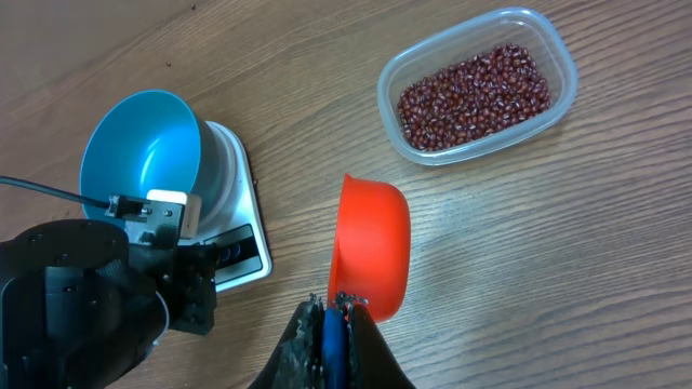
| the dark red beans near (475, 88) depth value | 33.1 cm |
| camera-to-point (656, 265) distance | 29.6 cm |
| estimated 3D distance, point (656, 265) to the dark red beans near (475, 88) | 21.7 cm |
| 3D distance between point (644, 218) and point (453, 332) | 19.6 cm |
| lens-to-point (133, 286) distance | 24.9 cm |
| camera-to-point (453, 332) distance | 33.5 cm |
| point (504, 151) depth value | 35.4 cm |
| point (577, 193) depth | 32.6 cm |
